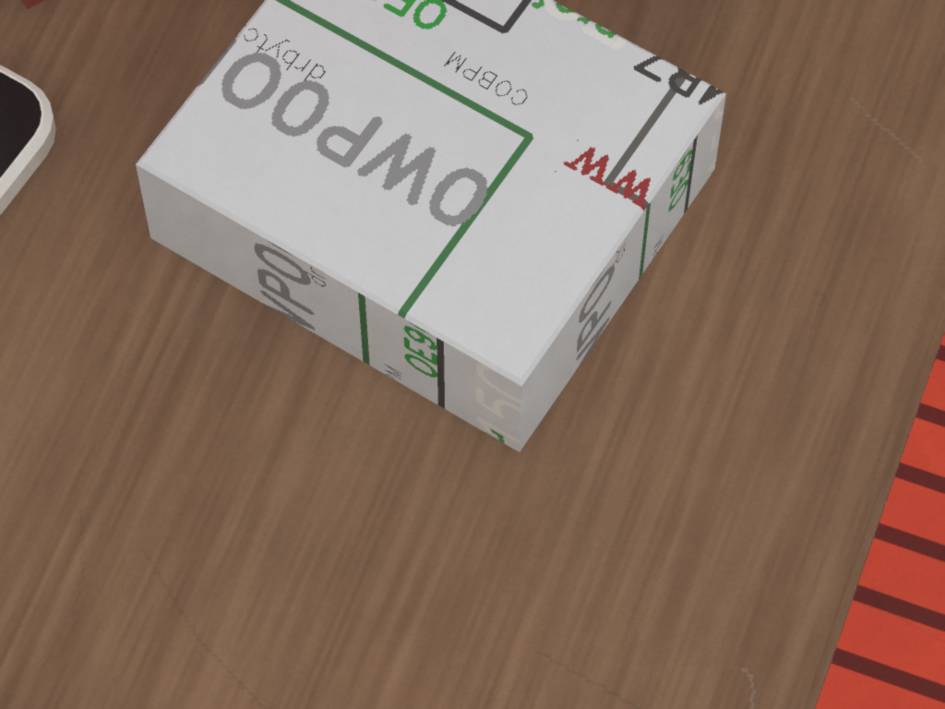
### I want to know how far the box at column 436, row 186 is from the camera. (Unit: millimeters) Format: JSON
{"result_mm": 562}

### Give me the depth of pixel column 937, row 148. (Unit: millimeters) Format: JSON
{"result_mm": 601}

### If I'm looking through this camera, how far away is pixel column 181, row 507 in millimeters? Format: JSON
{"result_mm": 567}

